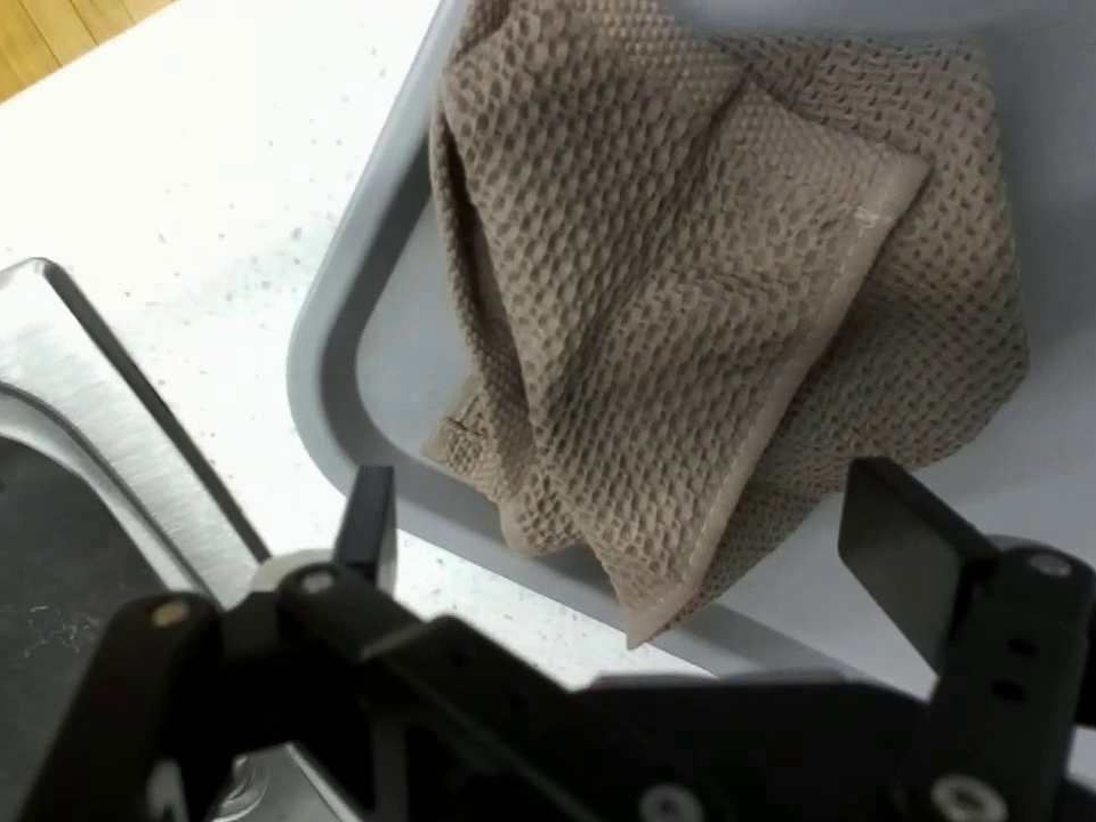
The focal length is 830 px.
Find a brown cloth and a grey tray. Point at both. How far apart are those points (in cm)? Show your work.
Brown cloth: at (722, 203), depth ≈ 21.8 cm
Grey tray: at (1066, 477), depth ≈ 28.4 cm
Offset in the image plane ≈ 15.8 cm
Depth offset = 28.4 - 21.8 = 6.6 cm
Distance = sqrt(offset in the image plane^2 + depth offset^2) = sqrt(15.8^2 + 6.6^2) = 17.1 cm
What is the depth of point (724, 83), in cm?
21.1
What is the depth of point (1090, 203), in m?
0.25
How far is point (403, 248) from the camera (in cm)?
26.2
